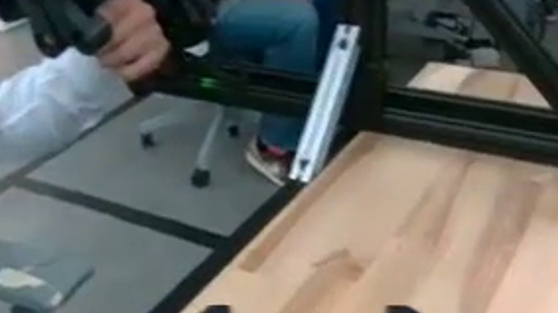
is the spot at pixel (x=438, y=235) nearer to camera compared to the spot at pixel (x=119, y=38)
yep
What's the range from the camera to the spot at pixel (x=223, y=170)?
2.279 m
Now determine: the spot at pixel (x=245, y=91) or the spot at pixel (x=541, y=62), which is farther from the camera?
the spot at pixel (x=245, y=91)
